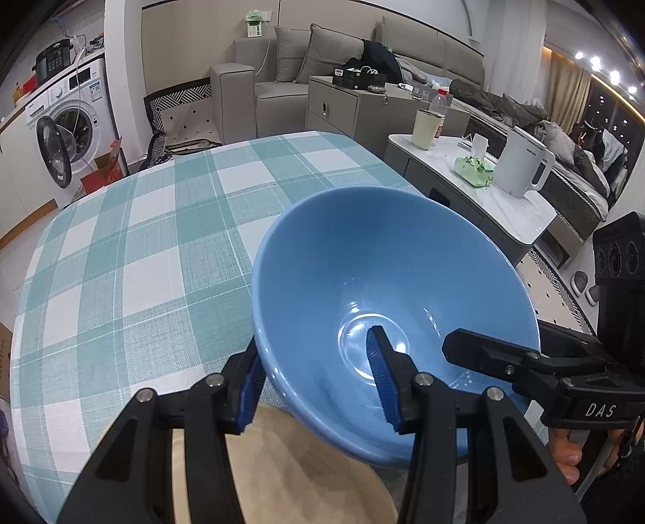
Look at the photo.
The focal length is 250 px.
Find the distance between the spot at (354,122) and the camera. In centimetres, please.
76.8 centimetres
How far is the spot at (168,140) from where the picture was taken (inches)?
57.1 inches
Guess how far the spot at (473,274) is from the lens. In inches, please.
6.2 inches
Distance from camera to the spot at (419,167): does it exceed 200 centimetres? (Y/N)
N
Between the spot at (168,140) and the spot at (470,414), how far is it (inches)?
83.2 inches
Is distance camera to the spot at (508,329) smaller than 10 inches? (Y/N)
Y
